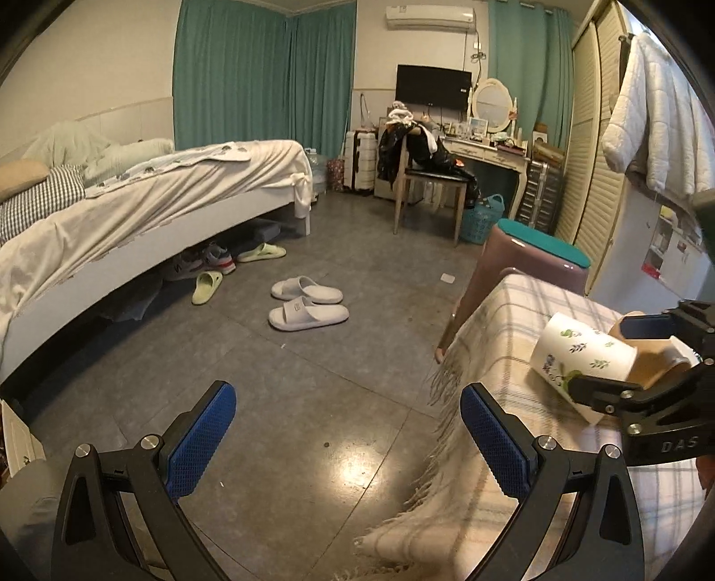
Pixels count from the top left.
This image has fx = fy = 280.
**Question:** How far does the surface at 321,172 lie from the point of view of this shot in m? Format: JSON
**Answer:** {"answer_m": 2.50}

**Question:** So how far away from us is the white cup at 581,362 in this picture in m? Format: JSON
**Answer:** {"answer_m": 0.14}

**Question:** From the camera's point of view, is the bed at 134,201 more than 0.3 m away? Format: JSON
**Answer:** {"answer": true}

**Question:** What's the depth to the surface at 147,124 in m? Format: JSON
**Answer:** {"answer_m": 1.49}

